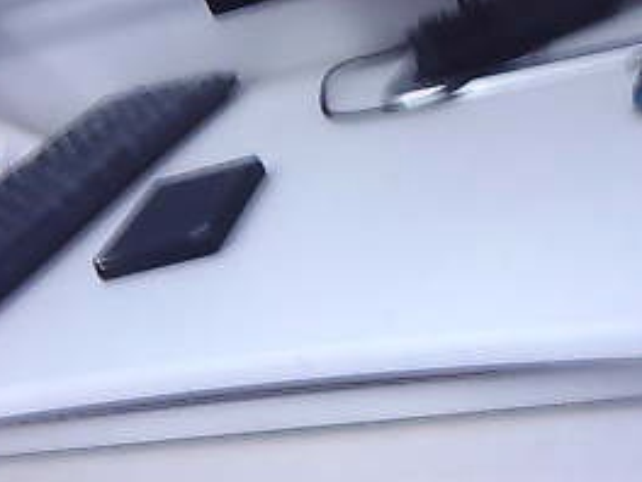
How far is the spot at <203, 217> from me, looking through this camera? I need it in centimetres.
68.9 centimetres
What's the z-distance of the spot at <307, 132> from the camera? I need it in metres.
0.810 metres
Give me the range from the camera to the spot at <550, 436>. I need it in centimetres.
48.1 centimetres
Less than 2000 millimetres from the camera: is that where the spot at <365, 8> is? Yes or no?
Yes
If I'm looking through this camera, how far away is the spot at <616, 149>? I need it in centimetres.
58.3 centimetres
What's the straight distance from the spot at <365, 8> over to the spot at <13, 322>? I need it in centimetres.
39.3 centimetres
